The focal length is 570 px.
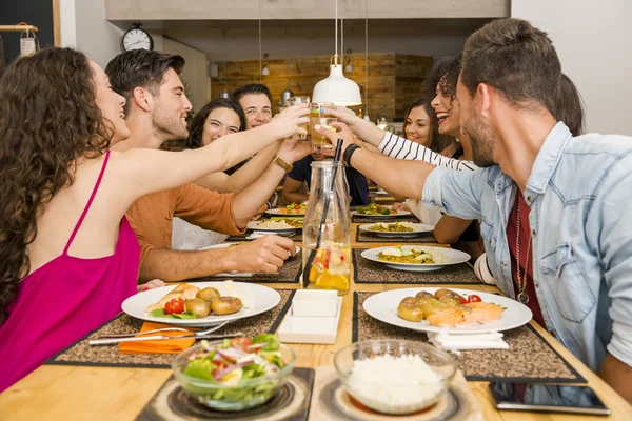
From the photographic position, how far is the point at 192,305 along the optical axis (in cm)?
132

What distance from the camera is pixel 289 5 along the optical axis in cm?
671

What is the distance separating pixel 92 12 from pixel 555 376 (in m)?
6.43

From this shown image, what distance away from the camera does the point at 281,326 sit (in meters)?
1.25

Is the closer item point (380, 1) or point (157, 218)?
point (157, 218)

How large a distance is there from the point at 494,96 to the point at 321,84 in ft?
5.00

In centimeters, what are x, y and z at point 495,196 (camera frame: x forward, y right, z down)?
(172, 54, -4)

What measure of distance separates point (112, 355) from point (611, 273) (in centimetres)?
110

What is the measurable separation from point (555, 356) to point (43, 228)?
4.18 feet

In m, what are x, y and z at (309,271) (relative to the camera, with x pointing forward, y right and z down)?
(1.60, -0.02, 0.17)

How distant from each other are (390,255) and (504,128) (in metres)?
0.63

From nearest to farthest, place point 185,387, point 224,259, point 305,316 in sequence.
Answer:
point 185,387
point 305,316
point 224,259

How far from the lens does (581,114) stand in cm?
197

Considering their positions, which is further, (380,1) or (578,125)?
(380,1)

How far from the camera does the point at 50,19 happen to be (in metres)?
5.66

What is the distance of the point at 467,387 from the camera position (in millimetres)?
923

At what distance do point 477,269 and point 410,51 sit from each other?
9.37 meters

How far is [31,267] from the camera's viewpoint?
4.97 feet

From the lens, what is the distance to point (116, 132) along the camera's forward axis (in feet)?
5.90

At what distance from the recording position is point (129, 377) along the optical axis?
1.05m

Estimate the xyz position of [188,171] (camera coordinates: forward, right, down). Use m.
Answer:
(1.66, -0.37, -0.12)

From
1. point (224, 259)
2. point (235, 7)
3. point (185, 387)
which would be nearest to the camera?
point (185, 387)

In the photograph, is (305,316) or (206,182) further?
(206,182)
